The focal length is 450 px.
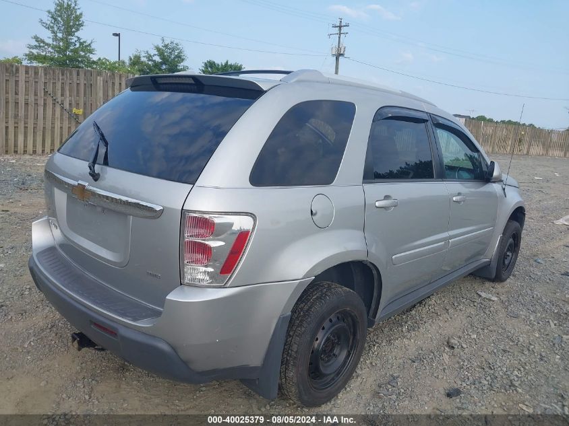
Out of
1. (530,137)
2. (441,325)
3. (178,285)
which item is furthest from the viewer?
(530,137)

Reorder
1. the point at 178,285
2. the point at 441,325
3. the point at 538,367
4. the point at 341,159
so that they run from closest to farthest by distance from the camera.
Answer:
the point at 178,285, the point at 341,159, the point at 538,367, the point at 441,325

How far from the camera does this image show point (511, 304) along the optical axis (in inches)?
173

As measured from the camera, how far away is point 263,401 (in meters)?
2.67

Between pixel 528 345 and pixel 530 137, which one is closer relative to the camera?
pixel 528 345

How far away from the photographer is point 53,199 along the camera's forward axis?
272 cm

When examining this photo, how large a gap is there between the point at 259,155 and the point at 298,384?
48.3 inches

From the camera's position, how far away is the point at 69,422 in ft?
7.72

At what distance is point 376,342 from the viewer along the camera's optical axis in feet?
11.3

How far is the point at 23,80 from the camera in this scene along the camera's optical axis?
10231 mm

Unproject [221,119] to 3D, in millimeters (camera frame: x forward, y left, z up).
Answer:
(2254, 317, 471)

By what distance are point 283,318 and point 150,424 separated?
0.95 meters

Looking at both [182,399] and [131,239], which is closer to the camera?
[131,239]

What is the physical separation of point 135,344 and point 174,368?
217 mm

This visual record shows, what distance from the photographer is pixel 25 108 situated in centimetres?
1043

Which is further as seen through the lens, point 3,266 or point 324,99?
point 3,266

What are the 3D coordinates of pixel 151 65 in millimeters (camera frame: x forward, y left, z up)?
(32101, 9522, 10560)

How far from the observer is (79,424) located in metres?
2.35

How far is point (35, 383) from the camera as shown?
2.62 metres

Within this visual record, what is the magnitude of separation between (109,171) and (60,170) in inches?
21.6

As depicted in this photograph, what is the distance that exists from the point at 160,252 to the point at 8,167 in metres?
8.57

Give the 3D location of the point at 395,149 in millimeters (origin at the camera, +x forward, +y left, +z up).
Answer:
(3130, -774, 447)

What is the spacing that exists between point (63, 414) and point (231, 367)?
101 centimetres
